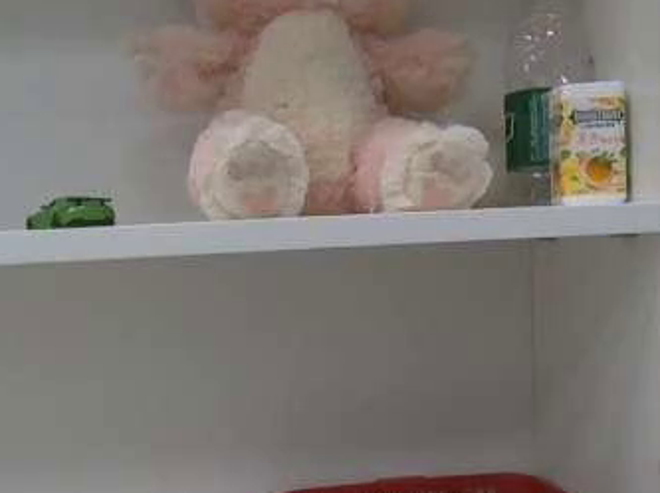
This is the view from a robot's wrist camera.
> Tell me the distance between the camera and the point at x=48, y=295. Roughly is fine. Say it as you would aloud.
Sixty-seven centimetres
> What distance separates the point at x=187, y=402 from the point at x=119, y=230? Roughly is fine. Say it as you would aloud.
Twenty-eight centimetres
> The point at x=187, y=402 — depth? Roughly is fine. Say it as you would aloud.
Sixty-eight centimetres
